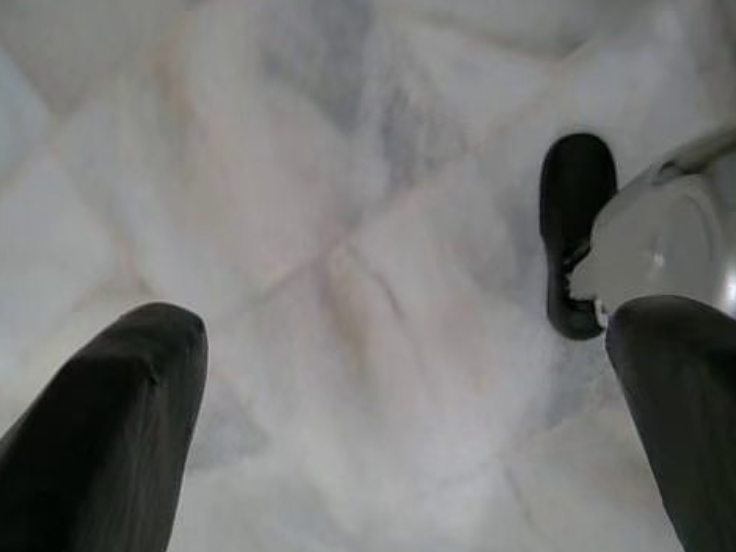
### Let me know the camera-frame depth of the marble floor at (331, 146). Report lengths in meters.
0.650m

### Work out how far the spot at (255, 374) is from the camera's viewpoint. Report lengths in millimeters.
713mm

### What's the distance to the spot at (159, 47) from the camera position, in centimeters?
66.1cm

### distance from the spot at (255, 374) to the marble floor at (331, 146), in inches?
10.4in

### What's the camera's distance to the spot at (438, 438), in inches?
27.1in

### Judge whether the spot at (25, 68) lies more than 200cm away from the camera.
no

